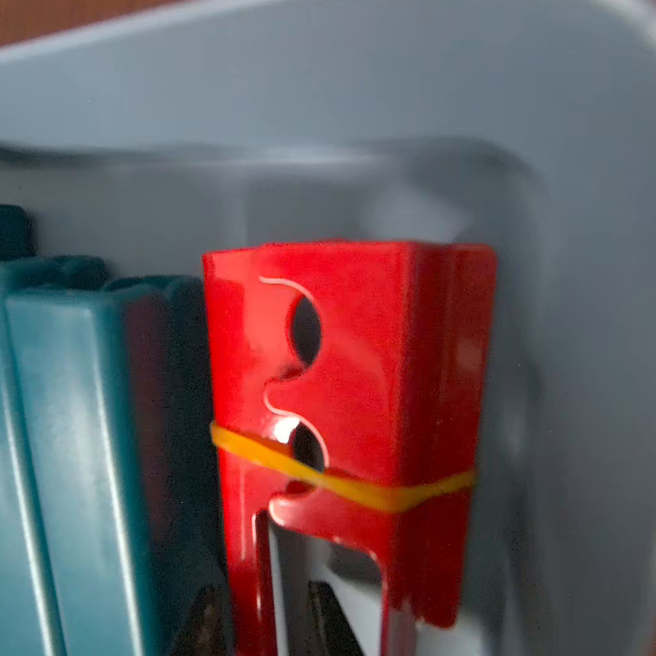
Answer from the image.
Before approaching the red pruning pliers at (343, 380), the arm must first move 0.4 inches right and 2.1 inches up.
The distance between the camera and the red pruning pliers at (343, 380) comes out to 2.7 inches.
